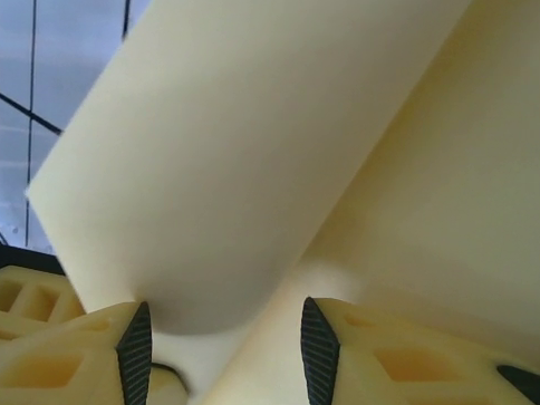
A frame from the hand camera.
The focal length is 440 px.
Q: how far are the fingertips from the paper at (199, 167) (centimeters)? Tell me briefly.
roughly 3.3 centimeters
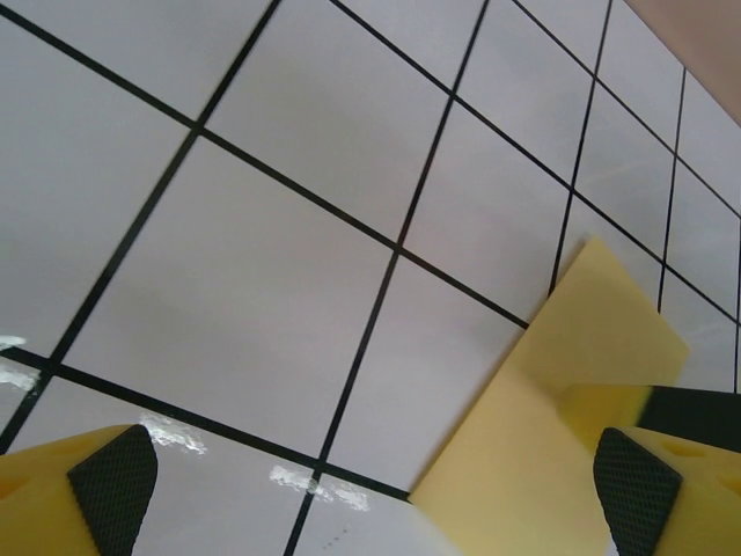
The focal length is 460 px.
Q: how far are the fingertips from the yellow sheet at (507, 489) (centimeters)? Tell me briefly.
roughly 15.8 centimeters
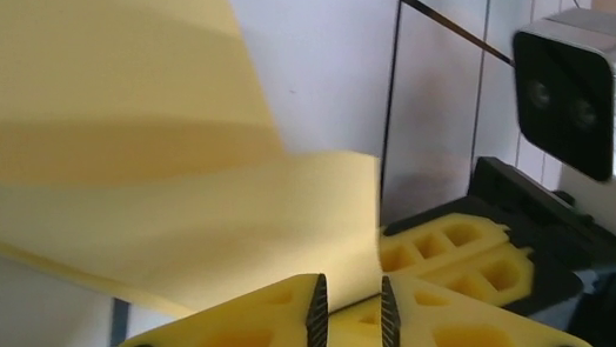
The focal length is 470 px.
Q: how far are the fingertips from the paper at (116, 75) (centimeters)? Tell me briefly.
roughly 6.3 centimeters
